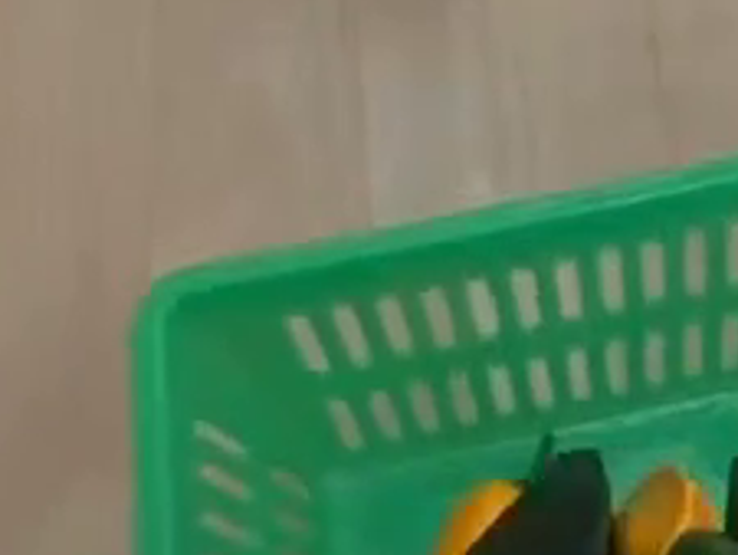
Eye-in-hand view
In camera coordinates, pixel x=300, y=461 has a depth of 7.5 inches.
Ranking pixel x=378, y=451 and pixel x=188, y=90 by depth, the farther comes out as pixel x=188, y=90.
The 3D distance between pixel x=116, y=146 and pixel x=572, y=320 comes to 4.8 inches.
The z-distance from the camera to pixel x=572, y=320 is 6.8 inches.
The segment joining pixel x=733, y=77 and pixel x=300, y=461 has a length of 5.0 inches.
